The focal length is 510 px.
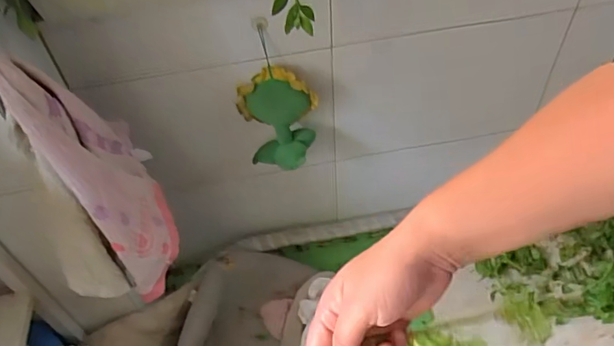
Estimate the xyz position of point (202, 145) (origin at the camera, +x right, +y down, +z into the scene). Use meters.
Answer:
(-0.214, -0.057, 1.056)

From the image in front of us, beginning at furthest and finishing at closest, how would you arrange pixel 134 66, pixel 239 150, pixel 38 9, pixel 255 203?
pixel 255 203 → pixel 239 150 → pixel 134 66 → pixel 38 9

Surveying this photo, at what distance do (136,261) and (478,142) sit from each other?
0.796 metres

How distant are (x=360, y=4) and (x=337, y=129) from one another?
11.57 inches

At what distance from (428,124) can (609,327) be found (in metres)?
0.636

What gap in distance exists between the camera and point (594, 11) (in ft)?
3.265

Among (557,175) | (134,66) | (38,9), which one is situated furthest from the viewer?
(134,66)

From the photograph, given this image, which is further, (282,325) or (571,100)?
(282,325)

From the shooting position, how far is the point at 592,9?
990mm

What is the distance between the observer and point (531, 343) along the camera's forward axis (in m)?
1.205

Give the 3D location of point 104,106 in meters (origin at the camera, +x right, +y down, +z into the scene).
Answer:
(-0.362, -0.119, 0.921)

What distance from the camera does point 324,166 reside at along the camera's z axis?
118.9 centimetres

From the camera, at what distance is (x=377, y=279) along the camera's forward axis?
32.6 cm

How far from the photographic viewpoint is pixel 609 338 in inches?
46.58

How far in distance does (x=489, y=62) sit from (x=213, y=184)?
63.4 cm

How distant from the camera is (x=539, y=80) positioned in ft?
3.638

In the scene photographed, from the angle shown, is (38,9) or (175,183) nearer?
(38,9)

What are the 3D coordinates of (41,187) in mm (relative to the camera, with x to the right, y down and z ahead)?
(-360, 20, 699)

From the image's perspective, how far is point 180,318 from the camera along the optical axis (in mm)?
1080

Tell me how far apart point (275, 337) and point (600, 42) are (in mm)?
926

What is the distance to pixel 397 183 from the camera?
50.86 inches

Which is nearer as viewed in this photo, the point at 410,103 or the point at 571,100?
the point at 571,100

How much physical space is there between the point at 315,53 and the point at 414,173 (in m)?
0.475
